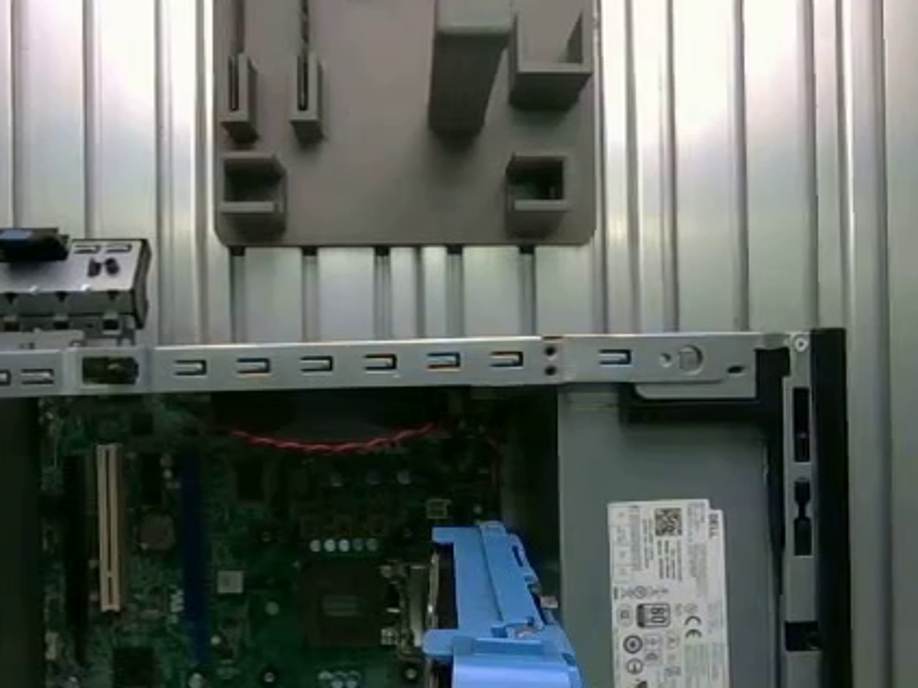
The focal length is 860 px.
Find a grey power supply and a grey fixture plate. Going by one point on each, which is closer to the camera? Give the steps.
Grey power supply: at (697, 454), depth ≈ 31.4 cm
Grey fixture plate: at (396, 83), depth ≈ 46.1 cm
Comparison: 31.4 < 46.1
Closer to the camera: grey power supply
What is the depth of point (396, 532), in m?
0.453
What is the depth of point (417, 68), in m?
0.461
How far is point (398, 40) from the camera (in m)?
0.460
